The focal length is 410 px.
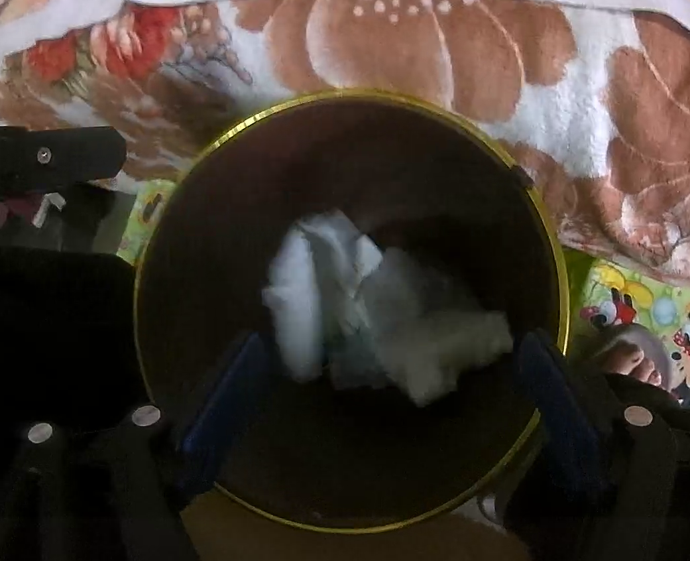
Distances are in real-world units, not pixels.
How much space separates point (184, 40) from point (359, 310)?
26.2 centimetres

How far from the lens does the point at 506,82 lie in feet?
0.58

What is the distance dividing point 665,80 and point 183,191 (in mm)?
289

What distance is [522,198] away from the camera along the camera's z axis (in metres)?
0.19

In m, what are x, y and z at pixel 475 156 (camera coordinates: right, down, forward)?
(0.070, -0.066, 0.203)

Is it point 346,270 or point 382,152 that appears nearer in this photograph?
point 382,152

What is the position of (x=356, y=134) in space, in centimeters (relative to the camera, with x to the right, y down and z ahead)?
(0.6, -9.3, 25.0)

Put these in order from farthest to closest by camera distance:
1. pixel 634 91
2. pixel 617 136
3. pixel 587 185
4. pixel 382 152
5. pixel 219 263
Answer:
pixel 219 263, pixel 382 152, pixel 587 185, pixel 617 136, pixel 634 91

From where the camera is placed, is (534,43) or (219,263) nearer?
(534,43)

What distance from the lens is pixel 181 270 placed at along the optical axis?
0.27 metres

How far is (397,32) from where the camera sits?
18.1 cm

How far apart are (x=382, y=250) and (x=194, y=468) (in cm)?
29.7

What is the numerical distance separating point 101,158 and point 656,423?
17.9 centimetres

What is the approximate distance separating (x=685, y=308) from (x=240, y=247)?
1.601 ft

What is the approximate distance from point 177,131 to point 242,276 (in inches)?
6.01

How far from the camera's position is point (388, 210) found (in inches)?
12.92

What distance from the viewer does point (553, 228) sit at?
178 mm

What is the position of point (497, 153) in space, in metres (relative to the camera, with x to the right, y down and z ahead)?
(0.078, -0.064, 0.191)

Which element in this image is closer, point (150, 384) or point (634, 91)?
point (634, 91)

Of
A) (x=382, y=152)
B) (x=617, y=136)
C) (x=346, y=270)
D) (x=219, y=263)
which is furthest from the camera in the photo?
(x=346, y=270)

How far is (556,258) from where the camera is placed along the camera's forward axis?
174 millimetres

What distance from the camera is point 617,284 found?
1.280 feet

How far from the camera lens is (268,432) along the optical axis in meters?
0.27
